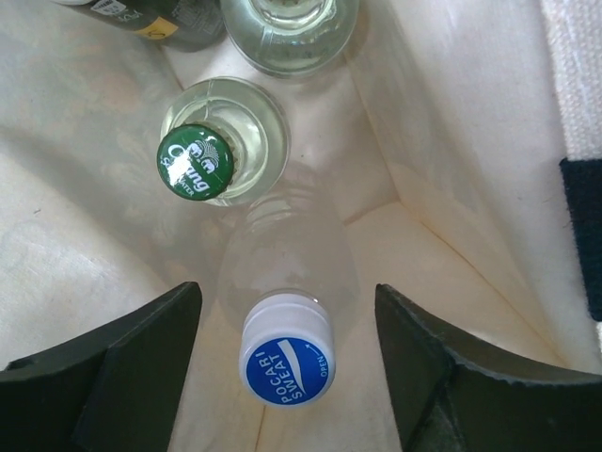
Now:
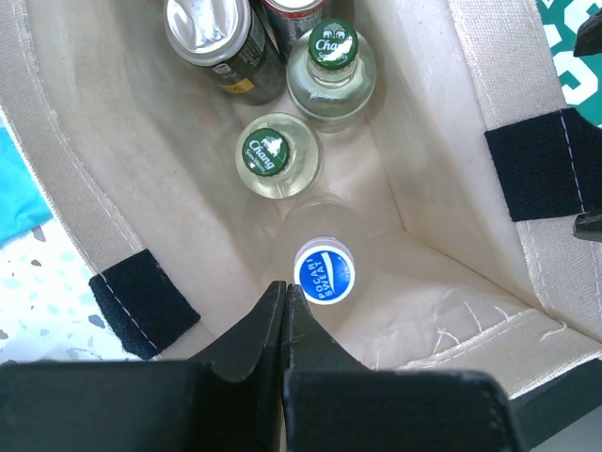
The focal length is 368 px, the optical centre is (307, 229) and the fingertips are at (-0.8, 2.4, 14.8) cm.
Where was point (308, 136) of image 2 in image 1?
[264, 112]
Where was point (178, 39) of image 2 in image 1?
out of view
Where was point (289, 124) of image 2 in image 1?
[234, 104]
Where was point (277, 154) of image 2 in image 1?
[214, 170]
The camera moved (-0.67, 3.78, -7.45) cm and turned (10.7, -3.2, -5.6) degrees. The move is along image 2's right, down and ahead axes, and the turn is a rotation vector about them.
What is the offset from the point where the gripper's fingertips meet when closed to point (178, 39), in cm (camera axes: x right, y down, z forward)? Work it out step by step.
Match in image 1: out of view, so can't triangulate
Estimated depth ≈ 21.9 cm
Right of the camera ≈ -7.8 cm
Down from the camera ≈ -11.4 cm
Offset = (right, down, depth) − fingertips = (-7.8, -11.4, 21.9) − (-0.8, 2.4, 14.8) = (-7.0, -13.8, 7.1) cm
Is that point where the fingertips would close? no
